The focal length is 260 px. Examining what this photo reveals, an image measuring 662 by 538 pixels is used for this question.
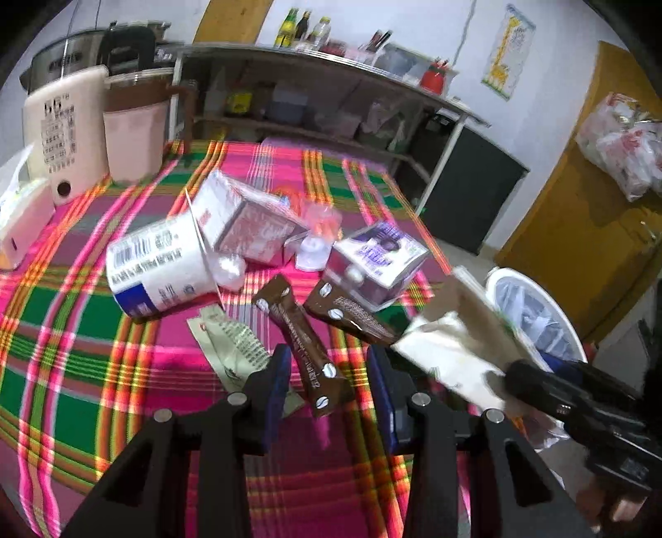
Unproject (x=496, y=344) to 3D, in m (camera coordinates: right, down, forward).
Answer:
(0.090, 0.032, 0.111)

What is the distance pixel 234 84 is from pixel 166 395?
1.139 meters

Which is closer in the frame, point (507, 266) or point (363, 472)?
point (363, 472)

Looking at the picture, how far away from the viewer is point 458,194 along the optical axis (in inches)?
46.24

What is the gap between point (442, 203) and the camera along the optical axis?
122.3 cm

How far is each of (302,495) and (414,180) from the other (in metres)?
1.216

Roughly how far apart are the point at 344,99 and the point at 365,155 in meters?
0.307

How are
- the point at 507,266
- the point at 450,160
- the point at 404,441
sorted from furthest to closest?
the point at 507,266
the point at 450,160
the point at 404,441

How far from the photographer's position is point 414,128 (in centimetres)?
103.7

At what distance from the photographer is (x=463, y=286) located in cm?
12.0

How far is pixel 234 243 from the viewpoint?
5.58 inches

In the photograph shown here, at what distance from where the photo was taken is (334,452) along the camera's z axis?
112mm

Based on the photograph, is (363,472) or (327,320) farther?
(327,320)

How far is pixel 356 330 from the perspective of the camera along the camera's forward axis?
0.164 m

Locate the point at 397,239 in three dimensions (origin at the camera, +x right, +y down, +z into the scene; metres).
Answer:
(0.057, -0.036, 0.197)

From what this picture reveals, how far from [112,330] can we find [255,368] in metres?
0.099

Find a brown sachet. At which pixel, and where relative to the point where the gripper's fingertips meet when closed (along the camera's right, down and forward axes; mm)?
(306,352), offset (-11, 3, 8)

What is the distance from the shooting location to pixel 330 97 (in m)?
0.959
